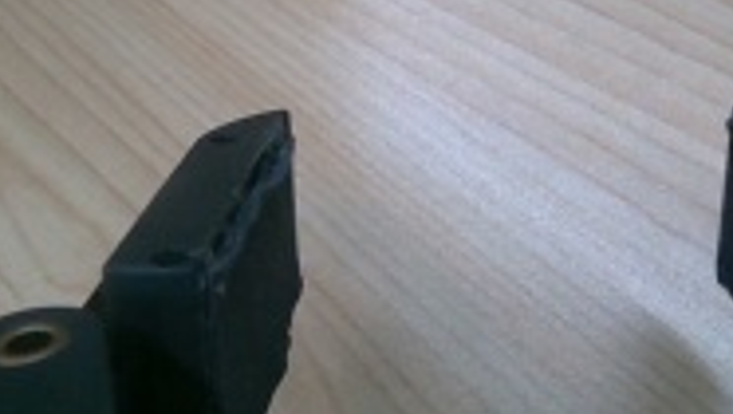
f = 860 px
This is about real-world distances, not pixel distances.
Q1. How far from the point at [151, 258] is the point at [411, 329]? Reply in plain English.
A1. Approximately 0.060 metres.

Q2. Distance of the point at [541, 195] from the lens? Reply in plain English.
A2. Around 0.129 metres.

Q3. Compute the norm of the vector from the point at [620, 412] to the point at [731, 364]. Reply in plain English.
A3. That's roughly 0.017 metres.

